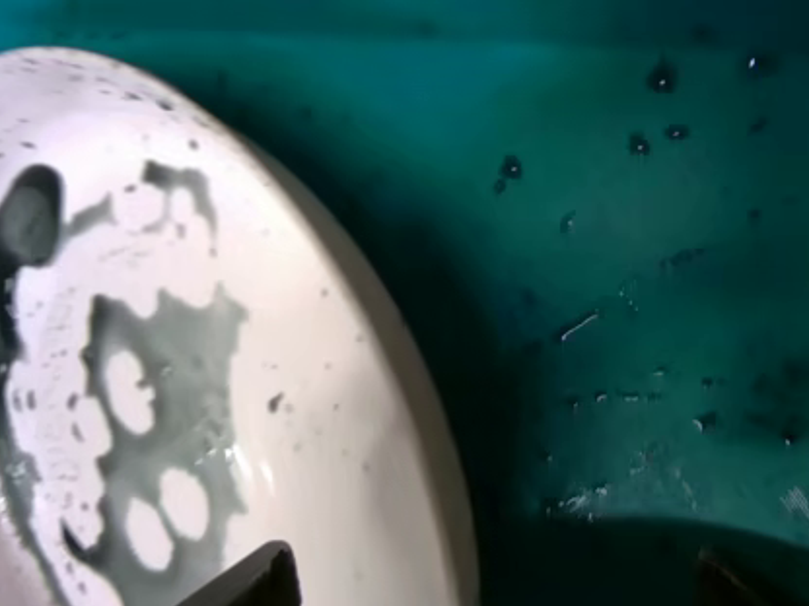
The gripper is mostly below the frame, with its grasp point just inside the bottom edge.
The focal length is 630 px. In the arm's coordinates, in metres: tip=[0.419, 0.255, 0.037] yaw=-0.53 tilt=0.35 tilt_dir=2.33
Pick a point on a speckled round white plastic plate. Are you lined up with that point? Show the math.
Speckled round white plastic plate: pixel (162, 401)
Going straight down, the gripper lands at: (552, 466)
Error right in the image ~ -0.090 m
Error up in the image ~ 0.004 m
Image right, in the arm's axes = (cos(yaw), sin(yaw)) = (cos(-0.53), sin(-0.53)) = (0.863, -0.506)
Image up, in the arm's axes = (-sin(yaw), cos(yaw)) = (0.506, 0.863)
Move = error right * image right + error up * image up = -0.090 * (0.863, -0.506) + 0.004 * (0.506, 0.863) = (-0.076, 0.049) m
Target = tip + move = (0.419, 0.255) + (-0.076, 0.049) = (0.343, 0.304) m
Distance to move = sqrt((-0.076)**2 + 0.049**2) = 0.090 m
Lined up (within 0.02 m)? 0.090 >= 0.02, so no
